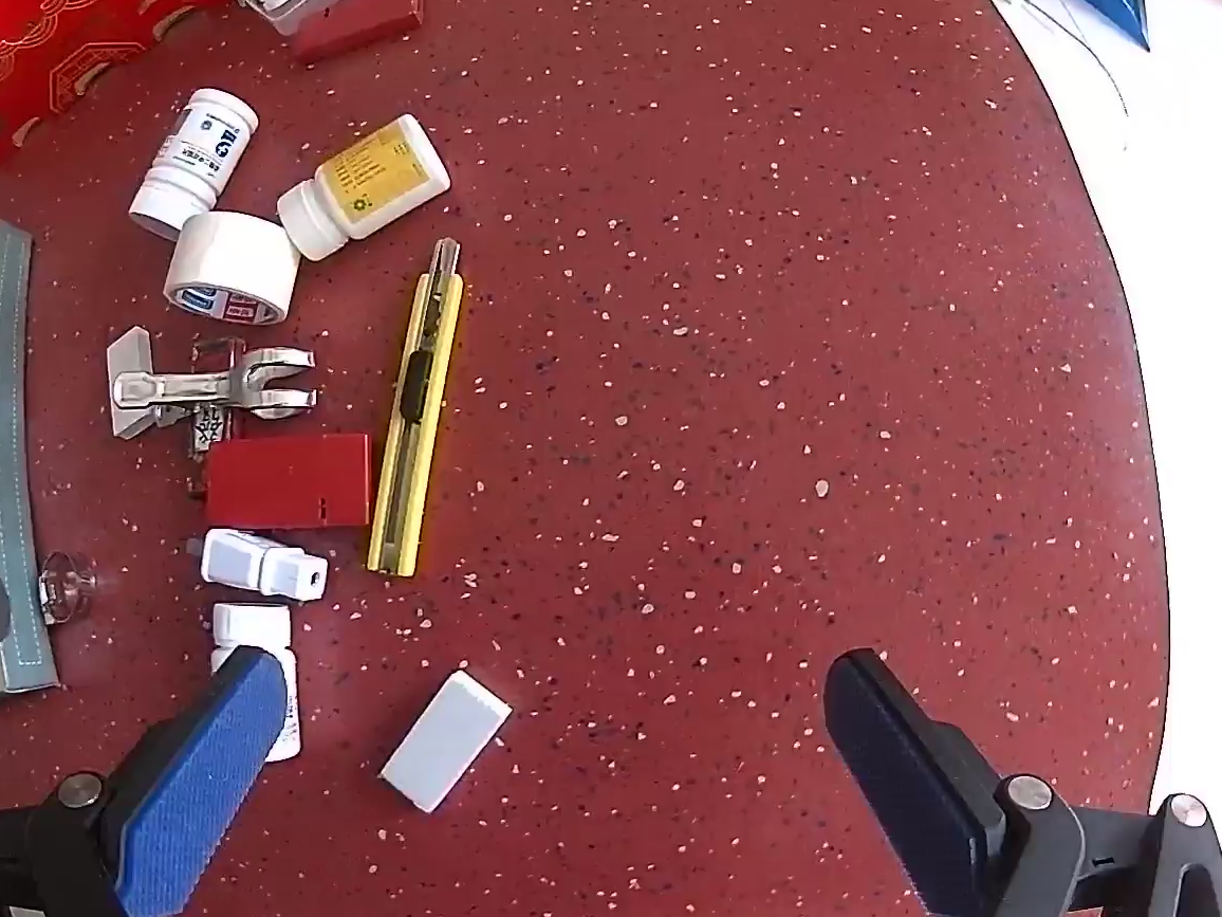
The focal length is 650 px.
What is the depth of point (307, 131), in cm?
26.8
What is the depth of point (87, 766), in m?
0.247
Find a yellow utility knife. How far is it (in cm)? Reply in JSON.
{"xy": [426, 359], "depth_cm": 22.8}
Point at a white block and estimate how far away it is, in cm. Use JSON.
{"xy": [467, 712], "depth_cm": 20.6}
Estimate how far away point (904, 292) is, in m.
0.206
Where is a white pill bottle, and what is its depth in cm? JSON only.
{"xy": [390, 172], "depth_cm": 21.7}
